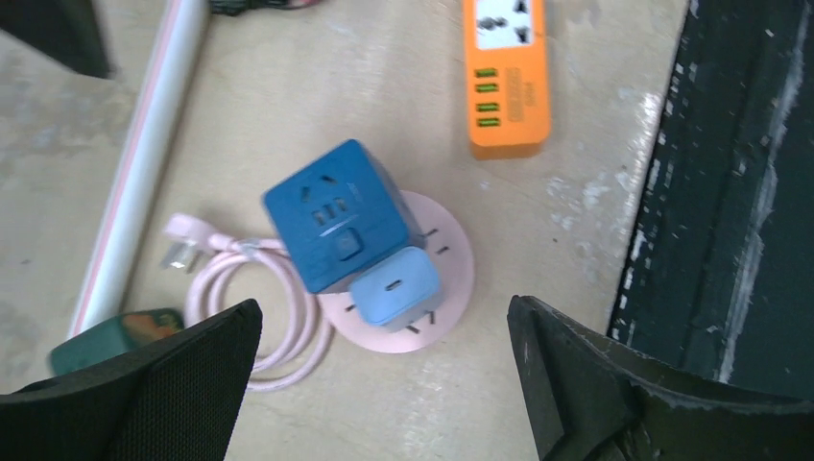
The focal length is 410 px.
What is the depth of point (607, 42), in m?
0.272
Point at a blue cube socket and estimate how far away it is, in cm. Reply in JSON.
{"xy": [343, 218], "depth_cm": 19.8}
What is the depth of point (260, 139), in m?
0.307
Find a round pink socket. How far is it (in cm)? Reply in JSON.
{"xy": [447, 242], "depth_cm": 25.4}
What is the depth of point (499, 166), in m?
0.277
